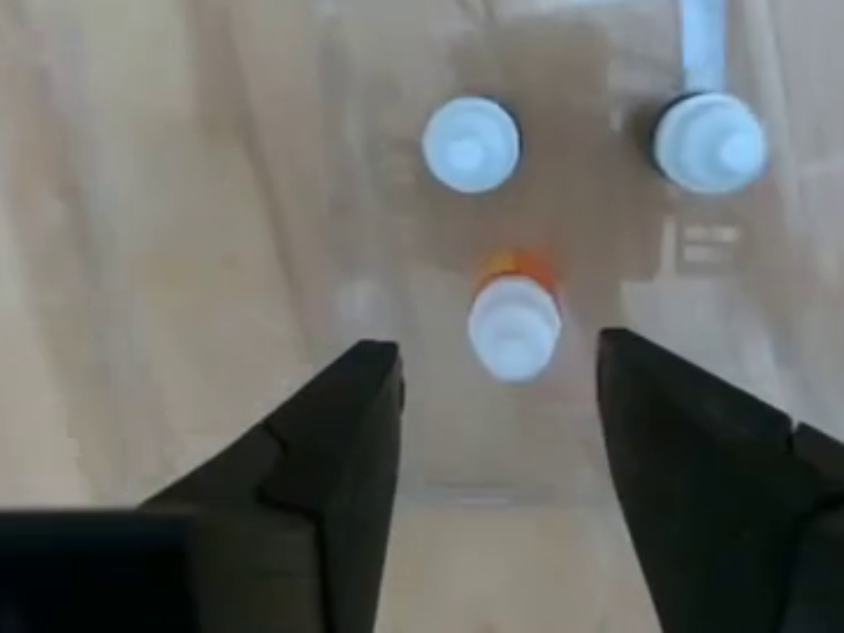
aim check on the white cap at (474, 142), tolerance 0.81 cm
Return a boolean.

False

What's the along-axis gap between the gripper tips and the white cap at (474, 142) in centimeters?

Roughly 5.2 cm.

